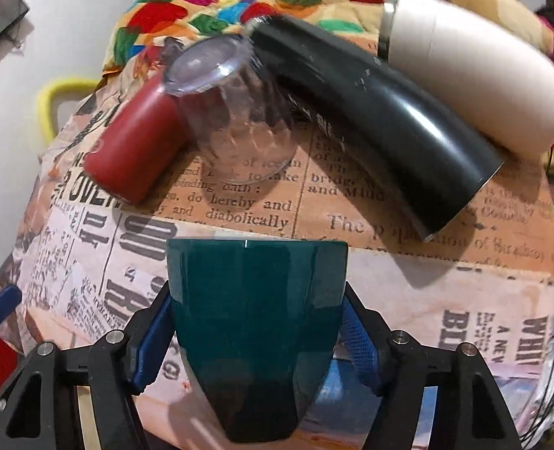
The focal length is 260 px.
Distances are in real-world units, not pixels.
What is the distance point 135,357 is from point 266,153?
131 millimetres

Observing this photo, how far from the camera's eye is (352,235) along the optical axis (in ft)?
0.47

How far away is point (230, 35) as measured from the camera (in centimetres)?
11.7

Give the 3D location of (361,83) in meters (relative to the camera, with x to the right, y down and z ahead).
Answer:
(0.043, -0.068, 0.107)

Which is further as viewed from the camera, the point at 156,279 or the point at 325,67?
the point at 156,279

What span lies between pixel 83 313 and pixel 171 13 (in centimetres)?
68.4

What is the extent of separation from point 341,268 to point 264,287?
0.104 ft

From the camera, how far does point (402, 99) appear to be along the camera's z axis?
0.10 meters

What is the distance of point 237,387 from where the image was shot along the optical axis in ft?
0.30

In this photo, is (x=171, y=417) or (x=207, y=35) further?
(x=207, y=35)

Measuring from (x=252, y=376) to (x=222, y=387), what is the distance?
0.02 m

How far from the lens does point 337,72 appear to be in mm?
115

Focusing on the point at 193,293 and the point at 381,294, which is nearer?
the point at 193,293

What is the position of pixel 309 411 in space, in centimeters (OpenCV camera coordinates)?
(2.0, 10.3, 11.4)

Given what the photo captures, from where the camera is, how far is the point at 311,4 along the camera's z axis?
0.43 meters

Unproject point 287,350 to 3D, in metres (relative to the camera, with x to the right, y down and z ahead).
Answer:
(0.005, 0.049, 0.093)

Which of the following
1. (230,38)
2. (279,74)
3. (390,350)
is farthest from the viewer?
(279,74)

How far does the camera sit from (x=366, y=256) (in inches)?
5.44

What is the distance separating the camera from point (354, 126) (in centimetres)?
11.5

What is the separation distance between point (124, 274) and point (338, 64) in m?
0.20

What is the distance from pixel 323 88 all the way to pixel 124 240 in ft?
0.60

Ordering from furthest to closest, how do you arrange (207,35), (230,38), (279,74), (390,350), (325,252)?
(207,35), (279,74), (230,38), (325,252), (390,350)

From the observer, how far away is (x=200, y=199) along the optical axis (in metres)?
0.18
